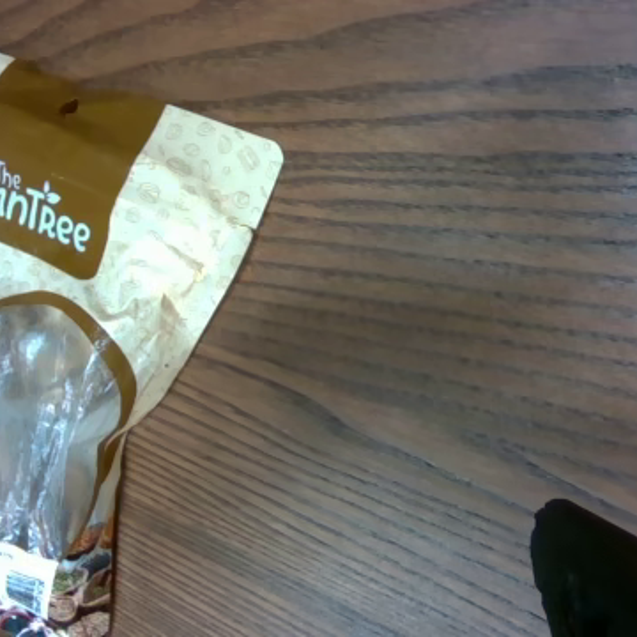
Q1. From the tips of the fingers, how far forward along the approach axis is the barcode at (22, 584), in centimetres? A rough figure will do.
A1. about 8 cm

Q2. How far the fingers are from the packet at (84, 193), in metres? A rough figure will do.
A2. about 0.13 m

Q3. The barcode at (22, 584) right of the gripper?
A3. no

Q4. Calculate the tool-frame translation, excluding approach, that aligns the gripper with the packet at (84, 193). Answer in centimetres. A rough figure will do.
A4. 6 cm left, then 3 cm up

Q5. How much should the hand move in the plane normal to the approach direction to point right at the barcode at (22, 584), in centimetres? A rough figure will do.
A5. 9 cm left, then 11 cm down

